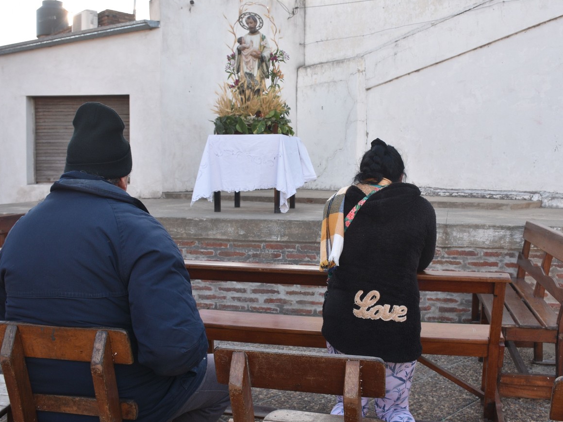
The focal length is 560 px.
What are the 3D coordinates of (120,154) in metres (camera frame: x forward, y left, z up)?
(2.25, 0.64, 0.22)

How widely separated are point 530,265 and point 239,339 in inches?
96.0

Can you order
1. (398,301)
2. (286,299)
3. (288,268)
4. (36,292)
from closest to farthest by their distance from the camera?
1. (36,292)
2. (398,301)
3. (288,268)
4. (286,299)

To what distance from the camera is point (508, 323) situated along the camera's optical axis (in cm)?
351

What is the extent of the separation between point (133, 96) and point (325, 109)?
3.12 meters

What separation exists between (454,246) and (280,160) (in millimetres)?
2045

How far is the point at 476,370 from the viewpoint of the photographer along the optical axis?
13.1 feet

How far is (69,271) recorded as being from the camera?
198cm

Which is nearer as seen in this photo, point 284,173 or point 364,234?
point 364,234

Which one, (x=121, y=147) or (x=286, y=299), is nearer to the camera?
(x=121, y=147)

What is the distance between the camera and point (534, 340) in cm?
341

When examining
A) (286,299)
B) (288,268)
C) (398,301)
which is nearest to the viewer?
(398,301)

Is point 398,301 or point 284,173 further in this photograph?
point 284,173

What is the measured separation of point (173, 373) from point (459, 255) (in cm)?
355

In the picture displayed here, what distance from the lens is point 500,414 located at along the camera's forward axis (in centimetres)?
301

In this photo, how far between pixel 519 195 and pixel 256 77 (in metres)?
3.76

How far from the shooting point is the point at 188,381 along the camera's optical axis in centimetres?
226

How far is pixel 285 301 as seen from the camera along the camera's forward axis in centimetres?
522

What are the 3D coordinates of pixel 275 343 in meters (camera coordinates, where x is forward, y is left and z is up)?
(3.31, 0.03, -0.78)

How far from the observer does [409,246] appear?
2572 millimetres

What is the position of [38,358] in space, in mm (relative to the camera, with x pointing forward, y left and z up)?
(2036, 871, -529)

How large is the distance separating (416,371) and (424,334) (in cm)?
104

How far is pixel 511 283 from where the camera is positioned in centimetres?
451
